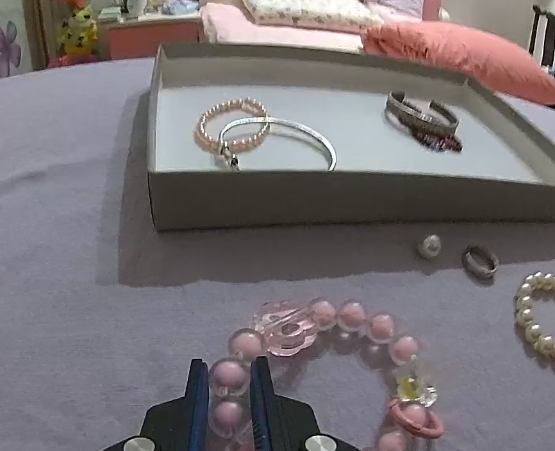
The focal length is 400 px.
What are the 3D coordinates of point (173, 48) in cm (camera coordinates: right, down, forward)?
(-8.3, -15.3, 30.5)

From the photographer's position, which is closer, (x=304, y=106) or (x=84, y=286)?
(x=84, y=286)

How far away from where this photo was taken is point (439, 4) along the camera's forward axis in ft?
6.74

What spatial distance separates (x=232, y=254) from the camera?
0.17 meters

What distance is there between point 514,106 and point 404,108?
0.888ft

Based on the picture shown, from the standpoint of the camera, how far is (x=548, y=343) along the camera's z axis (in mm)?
155

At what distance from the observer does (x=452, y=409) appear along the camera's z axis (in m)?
0.13

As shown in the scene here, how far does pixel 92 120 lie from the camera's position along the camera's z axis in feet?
0.84

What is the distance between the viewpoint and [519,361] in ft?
0.50

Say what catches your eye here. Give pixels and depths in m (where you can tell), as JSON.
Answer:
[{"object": "ring", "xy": [480, 261]}, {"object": "pink bead bracelet", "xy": [349, 318]}, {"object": "grey tray", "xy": [359, 199], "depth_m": 0.188}, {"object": "loose pearl", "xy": [430, 245], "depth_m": 0.191}, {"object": "clear flower charm", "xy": [285, 327]}]

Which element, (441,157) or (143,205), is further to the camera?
(441,157)

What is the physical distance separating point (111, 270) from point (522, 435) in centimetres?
19.1

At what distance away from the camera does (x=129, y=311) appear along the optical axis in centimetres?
14.5

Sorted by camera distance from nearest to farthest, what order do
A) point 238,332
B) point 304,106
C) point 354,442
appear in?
point 354,442 → point 238,332 → point 304,106

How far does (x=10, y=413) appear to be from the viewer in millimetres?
103

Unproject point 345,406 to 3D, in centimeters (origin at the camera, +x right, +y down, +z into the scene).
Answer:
(2.5, 6.3, 12.9)

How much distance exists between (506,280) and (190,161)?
0.627 feet

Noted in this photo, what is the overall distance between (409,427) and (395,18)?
217.5cm
